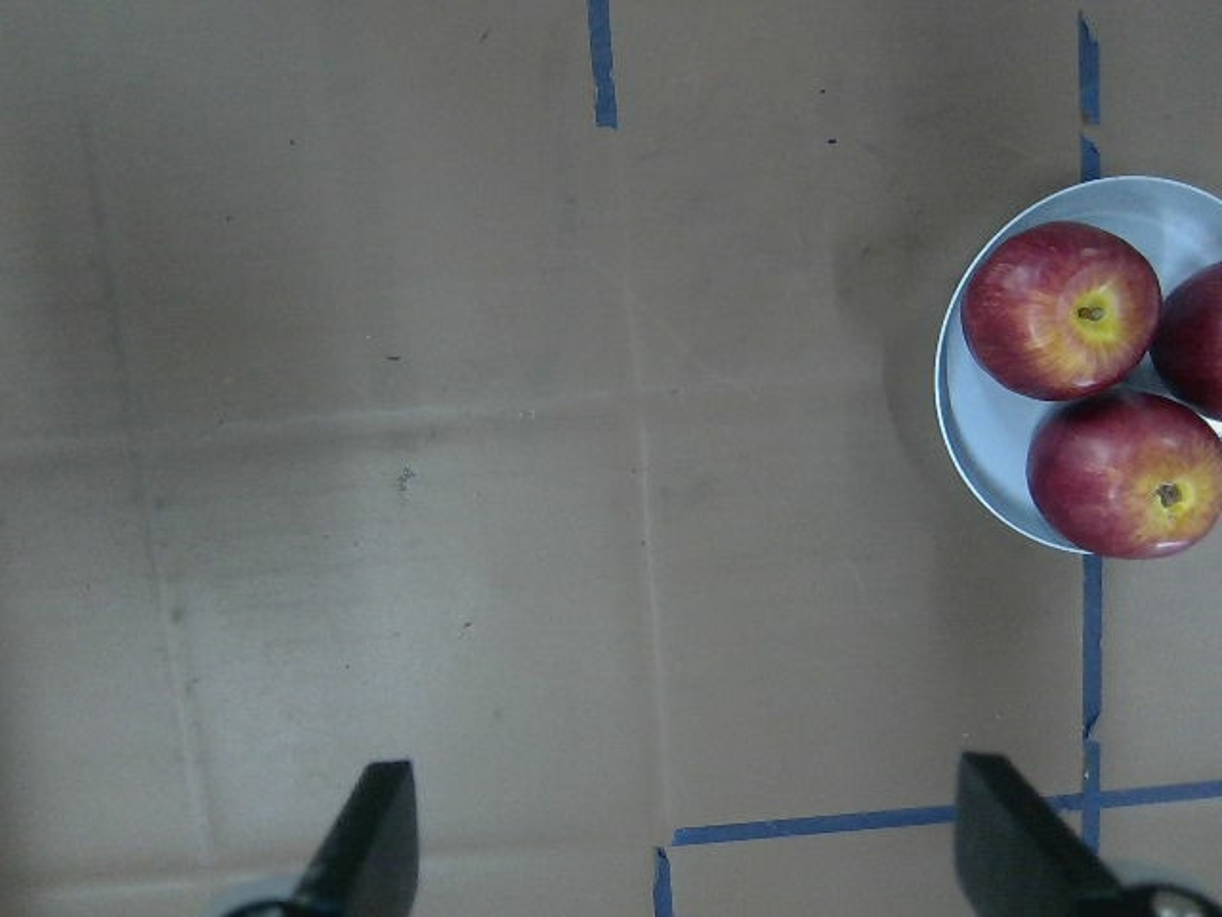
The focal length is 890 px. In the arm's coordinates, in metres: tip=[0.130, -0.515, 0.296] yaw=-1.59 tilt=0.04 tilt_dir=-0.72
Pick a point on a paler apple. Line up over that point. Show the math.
Paler apple: at (1062, 300)
Spot straight below the gripper: (629, 531)
Error right in the picture: about 0.181 m
Error up in the picture: about 0.105 m
Picture right, in the arm's axes = (cos(yaw), sin(yaw)) = (cos(-1.59), sin(-1.59)) = (-0.019, -1.000)
Picture up, in the arm's axes = (-sin(yaw), cos(yaw)) = (1.000, -0.019)
Move = error right * picture right + error up * picture up = 0.181 * (-0.019, -1.000) + 0.105 * (1.000, -0.019) = (0.102, -0.183) m
New position = tip + move = (0.130, -0.515) + (0.102, -0.183) = (0.232, -0.698) m
Length of the move = sqrt(0.102^2 + (-0.183)^2) = 0.210 m
Lined up to begin with (within 0.02 m)? 0.210 >= 0.02, so no
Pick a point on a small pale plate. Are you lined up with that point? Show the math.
Small pale plate: at (1169, 220)
Spot straight below the gripper: (629, 531)
Error right in the picture: about 0.264 m
Error up in the picture: about 0.149 m
Picture right, in the arm's axes = (cos(yaw), sin(yaw)) = (cos(-1.59), sin(-1.59)) = (-0.019, -1.000)
Picture up, in the arm's axes = (-sin(yaw), cos(yaw)) = (1.000, -0.019)
Move = error right * picture right + error up * picture up = 0.264 * (-0.019, -1.000) + 0.149 * (1.000, -0.019) = (0.144, -0.267) m
New position = tip + move = (0.130, -0.515) + (0.144, -0.267) = (0.274, -0.782) m
Length of the move = sqrt(0.144^2 + (-0.267)^2) = 0.303 m
Lined up (within 0.02 m)? 0.303 >= 0.02, so no
